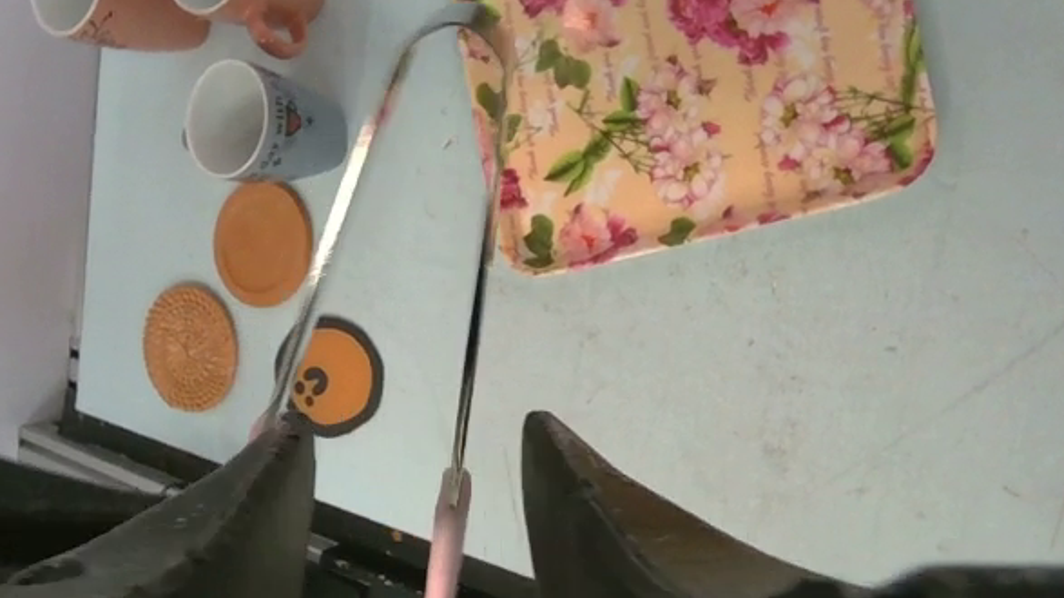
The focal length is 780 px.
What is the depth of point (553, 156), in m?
0.436
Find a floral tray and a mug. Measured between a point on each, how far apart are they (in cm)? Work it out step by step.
Floral tray: pixel (720, 111), depth ~ 38.7 cm
Mug: pixel (100, 0), depth ~ 48.7 cm
Difference across the image ~ 36.4 cm
Depth difference = 48.7 - 38.7 = 10.0 cm
Straight-line distance = sqrt(difference across the image**2 + depth difference**2) = sqrt(36.4**2 + 10.0**2) = 37.7 cm
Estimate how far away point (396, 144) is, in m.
0.495
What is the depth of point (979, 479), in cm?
34.1
